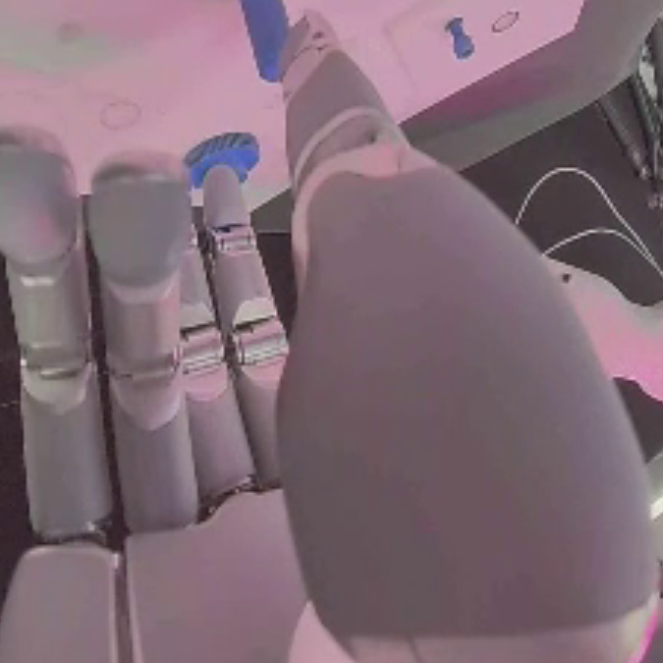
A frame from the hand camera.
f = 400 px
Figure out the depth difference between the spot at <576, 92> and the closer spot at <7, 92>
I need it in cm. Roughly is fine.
It's 36 centimeters farther away.
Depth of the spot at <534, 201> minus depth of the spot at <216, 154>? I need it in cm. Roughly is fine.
Around 45 centimeters, I think.
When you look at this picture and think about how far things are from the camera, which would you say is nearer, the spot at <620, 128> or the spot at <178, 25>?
The spot at <178, 25> sits closer.
